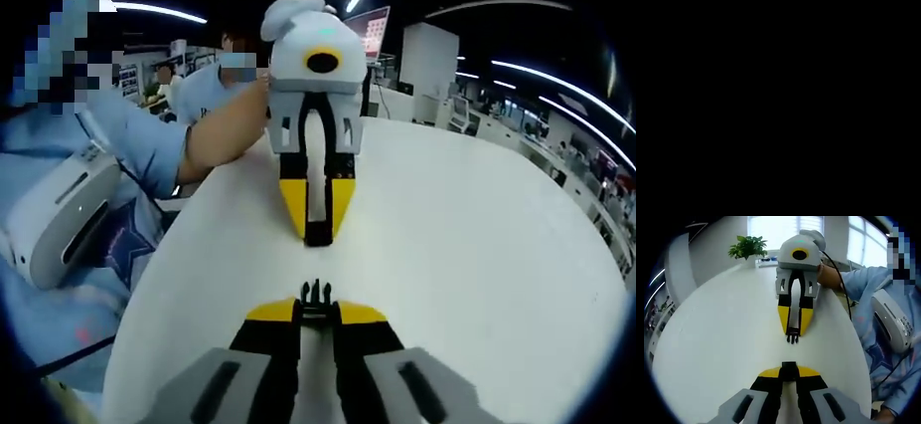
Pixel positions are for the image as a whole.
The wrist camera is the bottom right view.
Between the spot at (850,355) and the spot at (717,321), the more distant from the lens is the spot at (717,321).
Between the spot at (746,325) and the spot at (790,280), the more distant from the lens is the spot at (746,325).
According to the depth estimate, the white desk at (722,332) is 16.7 centimeters from the camera.
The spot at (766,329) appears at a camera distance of 17.5 centimeters.
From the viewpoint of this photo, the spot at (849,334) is 16.3 centimeters away.
